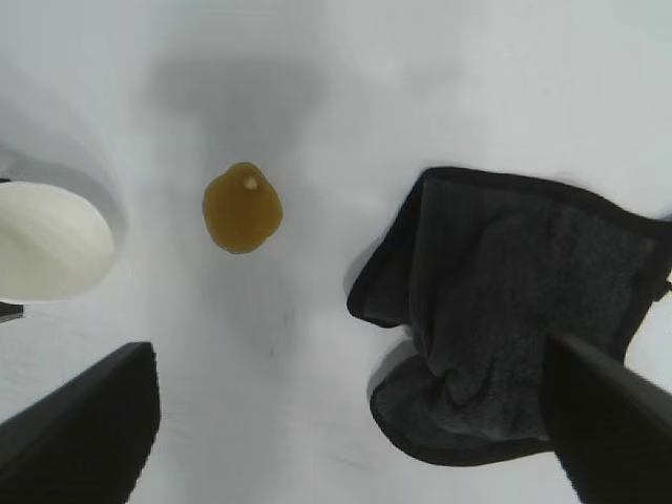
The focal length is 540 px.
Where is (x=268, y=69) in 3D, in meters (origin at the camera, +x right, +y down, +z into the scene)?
(-0.036, -0.087, 0.275)

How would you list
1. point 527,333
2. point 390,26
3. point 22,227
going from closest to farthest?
point 527,333 → point 390,26 → point 22,227

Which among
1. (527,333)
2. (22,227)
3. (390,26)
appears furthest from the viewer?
(22,227)

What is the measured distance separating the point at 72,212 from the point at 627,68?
0.288 meters

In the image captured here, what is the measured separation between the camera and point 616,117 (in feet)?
0.748

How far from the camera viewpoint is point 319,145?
0.873 ft

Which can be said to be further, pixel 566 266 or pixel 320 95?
pixel 320 95

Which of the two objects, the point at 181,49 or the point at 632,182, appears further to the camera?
the point at 181,49

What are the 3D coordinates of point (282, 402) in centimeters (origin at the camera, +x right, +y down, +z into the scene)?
(-2.8, 8.1, 27.0)

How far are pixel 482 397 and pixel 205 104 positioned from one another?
198 mm

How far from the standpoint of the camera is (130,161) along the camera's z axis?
29.8cm

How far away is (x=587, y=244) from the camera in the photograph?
0.224m

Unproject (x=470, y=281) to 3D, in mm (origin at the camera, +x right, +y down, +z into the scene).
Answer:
(53, 17, 217)

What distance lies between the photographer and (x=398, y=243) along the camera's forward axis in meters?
0.249

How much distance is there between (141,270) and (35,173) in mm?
91

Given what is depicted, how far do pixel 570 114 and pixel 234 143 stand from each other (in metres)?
0.161

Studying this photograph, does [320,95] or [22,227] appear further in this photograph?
[22,227]

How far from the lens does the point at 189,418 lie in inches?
11.19

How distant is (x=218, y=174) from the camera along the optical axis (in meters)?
0.282

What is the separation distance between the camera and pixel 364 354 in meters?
0.258

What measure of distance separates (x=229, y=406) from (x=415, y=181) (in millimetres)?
148

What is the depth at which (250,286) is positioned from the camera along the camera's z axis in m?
0.276

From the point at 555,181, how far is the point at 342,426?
15.0 centimetres
